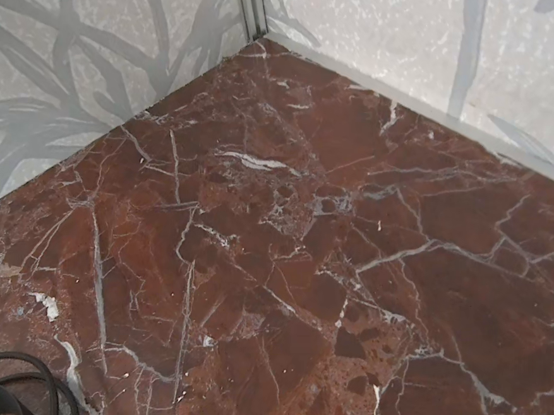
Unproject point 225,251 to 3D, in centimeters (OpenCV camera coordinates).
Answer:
(-5.6, 4.5, 45.3)

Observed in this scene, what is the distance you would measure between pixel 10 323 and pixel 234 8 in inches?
22.84

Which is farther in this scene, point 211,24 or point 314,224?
point 211,24

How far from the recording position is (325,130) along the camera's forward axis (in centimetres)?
55.5

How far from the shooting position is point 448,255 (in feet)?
1.346

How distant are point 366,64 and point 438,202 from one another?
0.266 meters

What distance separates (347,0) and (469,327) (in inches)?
17.25

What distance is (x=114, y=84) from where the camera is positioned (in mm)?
684

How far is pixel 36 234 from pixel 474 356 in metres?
0.494

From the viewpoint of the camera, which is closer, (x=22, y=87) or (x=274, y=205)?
(x=274, y=205)

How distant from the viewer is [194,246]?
1.526ft

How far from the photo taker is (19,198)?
566mm

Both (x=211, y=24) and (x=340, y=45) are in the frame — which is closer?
(x=340, y=45)

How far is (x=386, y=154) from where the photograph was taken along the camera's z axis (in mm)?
511

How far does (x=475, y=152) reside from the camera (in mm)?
488

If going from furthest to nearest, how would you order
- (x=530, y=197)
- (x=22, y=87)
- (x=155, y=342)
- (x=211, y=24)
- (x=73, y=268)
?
(x=211, y=24)
(x=22, y=87)
(x=73, y=268)
(x=530, y=197)
(x=155, y=342)

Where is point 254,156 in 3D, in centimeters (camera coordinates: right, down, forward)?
(-3.1, -5.9, 54.4)

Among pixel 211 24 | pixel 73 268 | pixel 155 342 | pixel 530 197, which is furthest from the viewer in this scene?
pixel 211 24

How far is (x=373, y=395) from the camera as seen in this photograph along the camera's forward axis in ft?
1.109

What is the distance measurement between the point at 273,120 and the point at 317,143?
0.079m

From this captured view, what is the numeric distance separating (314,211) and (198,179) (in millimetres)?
157

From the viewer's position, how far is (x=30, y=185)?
580 millimetres

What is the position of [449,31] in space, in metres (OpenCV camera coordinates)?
(0.194, -0.185, 0.507)
